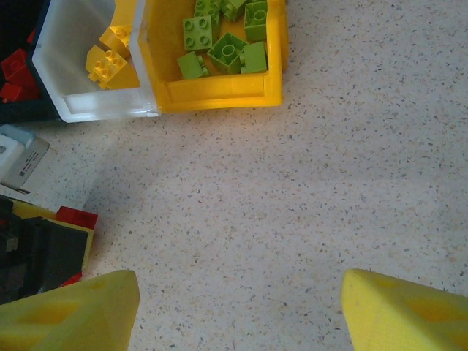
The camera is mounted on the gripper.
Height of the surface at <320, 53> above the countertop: 0 in.
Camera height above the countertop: 10 in.
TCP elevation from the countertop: 6 in.
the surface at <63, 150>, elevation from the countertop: 0 in.
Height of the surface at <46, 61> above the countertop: 3 in.
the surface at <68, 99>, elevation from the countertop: 2 in.
